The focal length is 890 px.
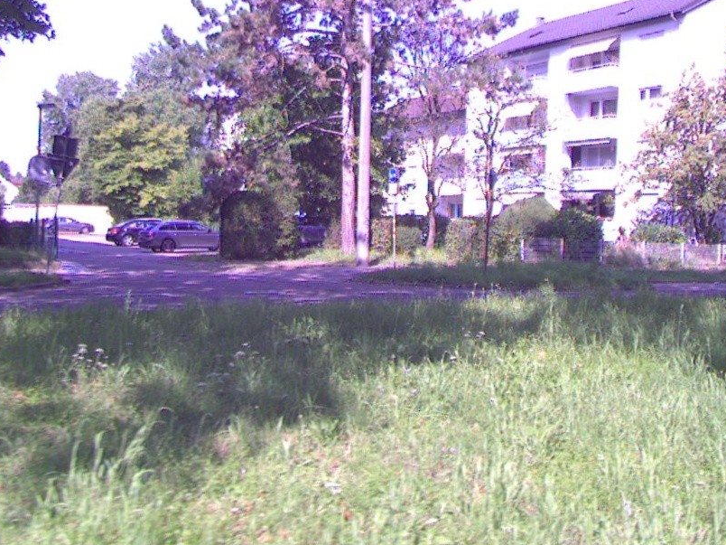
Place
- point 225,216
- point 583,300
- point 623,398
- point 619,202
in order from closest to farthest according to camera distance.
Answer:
point 623,398
point 583,300
point 225,216
point 619,202

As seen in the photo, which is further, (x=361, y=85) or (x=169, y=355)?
(x=361, y=85)

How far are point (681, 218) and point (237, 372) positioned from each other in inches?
1752

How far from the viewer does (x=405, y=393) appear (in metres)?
5.74

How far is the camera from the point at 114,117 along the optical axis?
72.9 meters

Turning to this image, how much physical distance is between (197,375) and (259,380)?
1.68ft

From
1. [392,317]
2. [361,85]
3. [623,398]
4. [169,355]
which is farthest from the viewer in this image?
[361,85]

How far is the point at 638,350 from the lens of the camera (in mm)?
7728

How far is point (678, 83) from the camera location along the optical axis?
128 ft

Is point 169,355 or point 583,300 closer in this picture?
point 169,355

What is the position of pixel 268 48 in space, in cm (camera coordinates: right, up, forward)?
(-328, 740, 3032)

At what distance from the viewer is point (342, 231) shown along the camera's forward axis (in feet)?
105

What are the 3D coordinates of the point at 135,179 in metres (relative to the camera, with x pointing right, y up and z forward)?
(-18.47, 7.25, 71.64)

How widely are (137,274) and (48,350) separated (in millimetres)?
15014

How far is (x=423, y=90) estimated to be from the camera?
98.7ft

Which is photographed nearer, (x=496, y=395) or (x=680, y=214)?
(x=496, y=395)

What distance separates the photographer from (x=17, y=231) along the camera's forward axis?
26.9 meters

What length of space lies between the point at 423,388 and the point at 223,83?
2747 centimetres

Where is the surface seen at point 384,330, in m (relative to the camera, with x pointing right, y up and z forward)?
(0.19, -0.51, 8.21)

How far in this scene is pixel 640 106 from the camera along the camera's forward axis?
48.0 meters

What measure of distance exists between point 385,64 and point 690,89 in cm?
1830

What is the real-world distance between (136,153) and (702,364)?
7026 centimetres

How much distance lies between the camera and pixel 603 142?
5185cm
